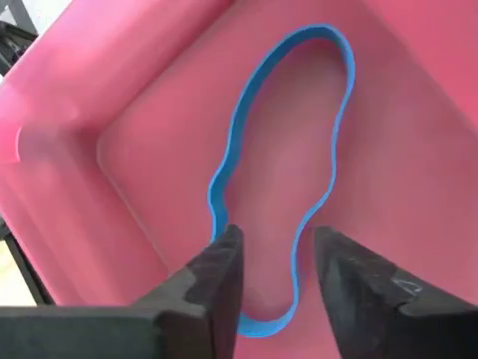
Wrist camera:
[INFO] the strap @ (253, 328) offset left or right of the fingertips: 0.01 metres left
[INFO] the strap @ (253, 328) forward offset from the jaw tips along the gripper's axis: 0.03 metres
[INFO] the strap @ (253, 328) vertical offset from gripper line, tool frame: 0.07 metres down
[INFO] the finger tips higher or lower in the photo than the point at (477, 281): higher
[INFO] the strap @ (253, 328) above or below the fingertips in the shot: below
